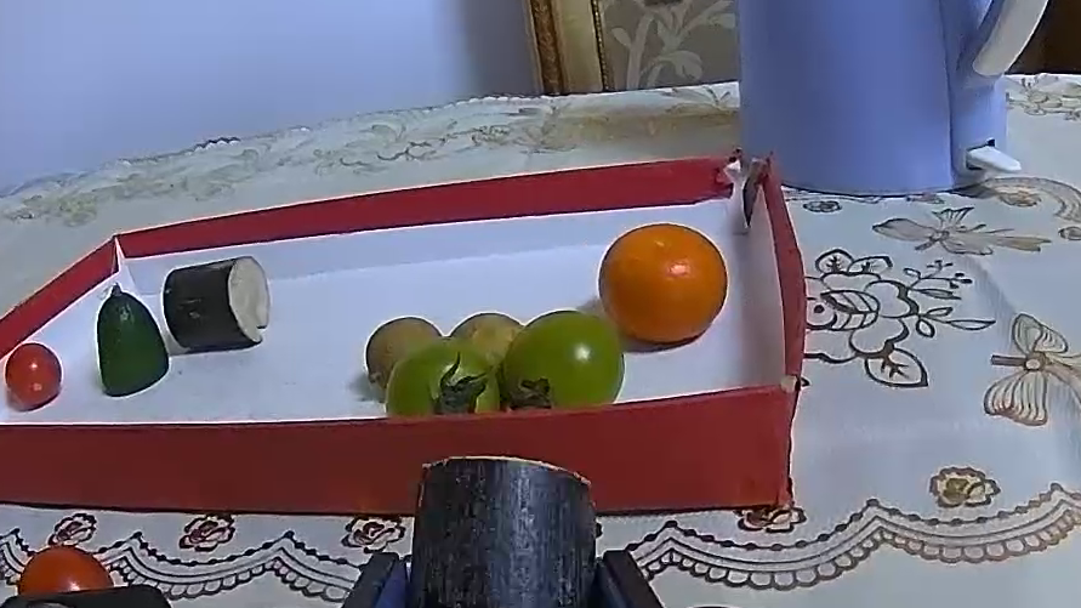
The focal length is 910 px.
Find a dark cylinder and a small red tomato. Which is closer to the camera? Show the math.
Dark cylinder: at (506, 532), depth ≈ 12.8 cm
Small red tomato: at (34, 373), depth ≈ 34.2 cm
Compare the depths: 12.8 < 34.2
Closer to the camera: dark cylinder
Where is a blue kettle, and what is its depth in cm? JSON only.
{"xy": [876, 33], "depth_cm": 38.0}
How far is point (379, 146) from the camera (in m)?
0.655
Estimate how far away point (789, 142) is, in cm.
43.4
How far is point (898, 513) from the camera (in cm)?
21.0
